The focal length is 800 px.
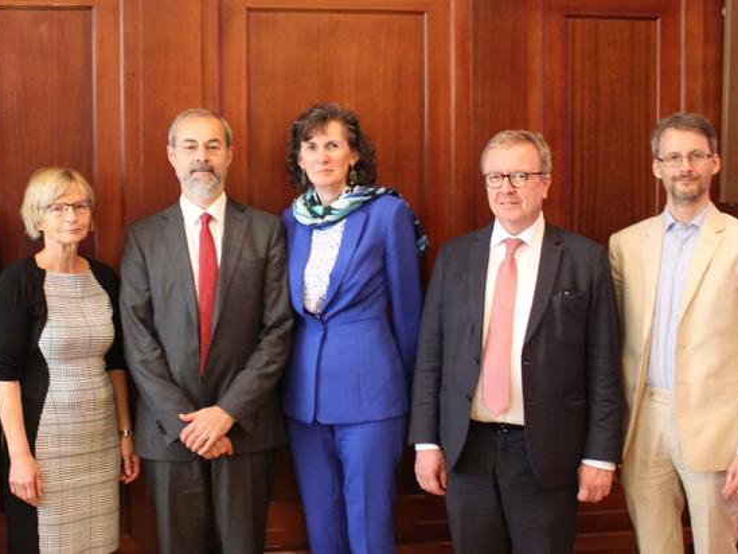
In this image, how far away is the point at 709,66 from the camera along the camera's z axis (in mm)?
3374

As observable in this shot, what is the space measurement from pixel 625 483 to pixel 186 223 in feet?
5.52

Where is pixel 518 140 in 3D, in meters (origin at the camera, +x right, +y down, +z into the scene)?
(0.46, -0.42, 2.51)

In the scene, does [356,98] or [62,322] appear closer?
[62,322]

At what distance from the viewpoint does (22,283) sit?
2417 millimetres

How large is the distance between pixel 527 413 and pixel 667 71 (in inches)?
68.5

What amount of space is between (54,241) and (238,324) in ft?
2.13

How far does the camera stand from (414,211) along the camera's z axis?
323cm

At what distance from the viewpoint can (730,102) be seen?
10.9 feet

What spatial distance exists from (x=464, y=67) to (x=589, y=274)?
3.75 ft

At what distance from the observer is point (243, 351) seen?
259 centimetres

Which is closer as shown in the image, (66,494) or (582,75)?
(66,494)

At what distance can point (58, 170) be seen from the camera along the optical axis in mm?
2572

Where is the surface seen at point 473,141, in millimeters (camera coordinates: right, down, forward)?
(413, -536, 3222)

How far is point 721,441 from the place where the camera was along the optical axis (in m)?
2.50

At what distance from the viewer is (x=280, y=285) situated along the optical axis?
2657 millimetres

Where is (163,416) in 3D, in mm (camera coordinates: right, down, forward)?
(-652, 441, 2500)

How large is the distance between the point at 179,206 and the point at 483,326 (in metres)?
1.08

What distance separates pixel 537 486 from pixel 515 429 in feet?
0.57

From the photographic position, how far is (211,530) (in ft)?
8.66

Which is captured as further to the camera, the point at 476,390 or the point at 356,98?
the point at 356,98
